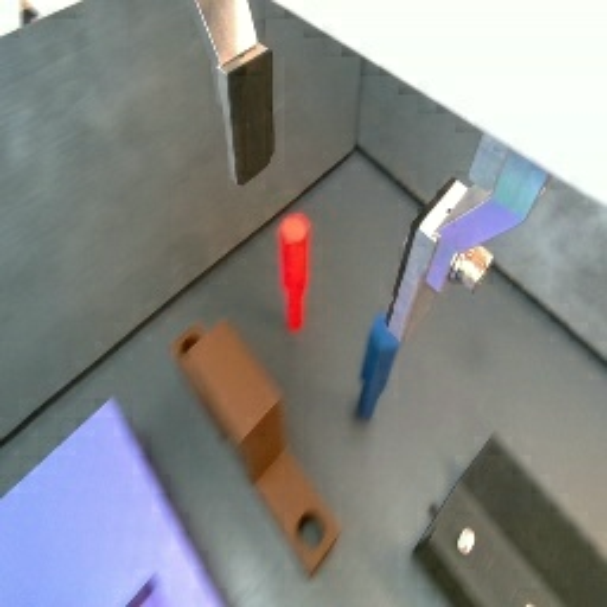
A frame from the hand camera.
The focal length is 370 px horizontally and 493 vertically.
- the point at (390, 205) depth value (meters): 0.443
- depth excess of the point at (91, 141) over the point at (378, 29) (meters): 0.252
- the point at (145, 565) camera distance (meters): 0.227
- measured depth of the point at (29, 58) (meters): 0.299
- 3D dist the point at (145, 565) to the point at (91, 141) (meters): 0.265
- the point at (349, 579) observed depth (meters): 0.271
- estimated 3D distance, the point at (390, 205) to the point at (318, 484) (meters): 0.262
- the point at (378, 29) ↔ the point at (29, 58) distance (meters): 0.343
